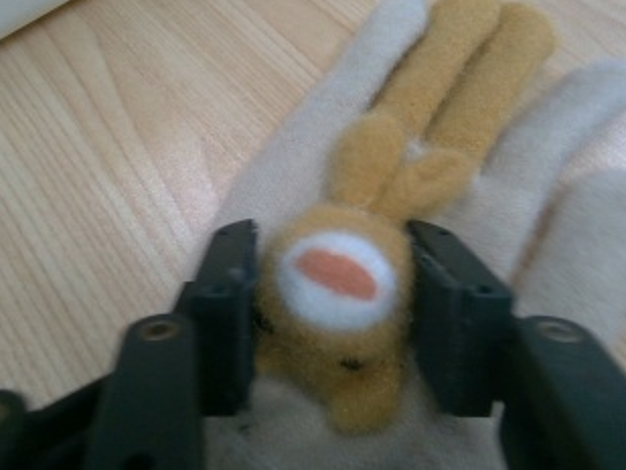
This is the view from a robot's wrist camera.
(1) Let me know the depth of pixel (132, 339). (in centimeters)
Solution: 6.3 centimeters
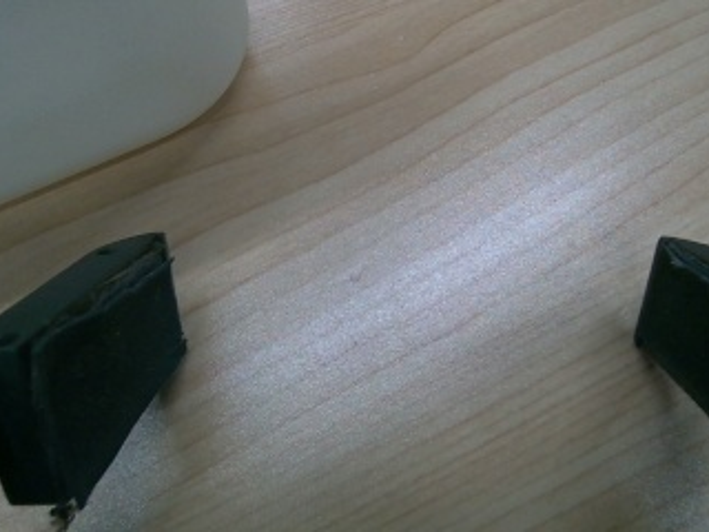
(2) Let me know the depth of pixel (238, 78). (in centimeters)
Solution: 12.4 centimeters
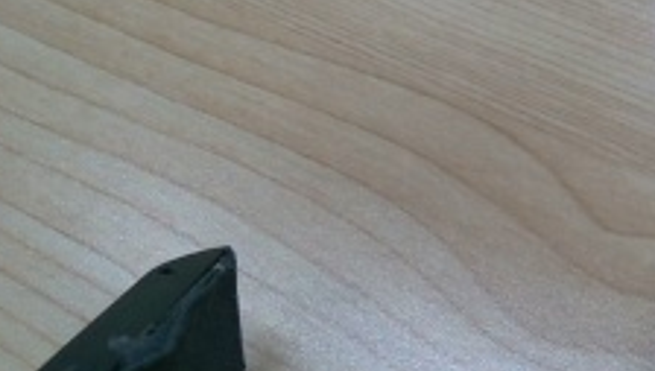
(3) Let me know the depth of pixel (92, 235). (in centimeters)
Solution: 12.5 centimeters
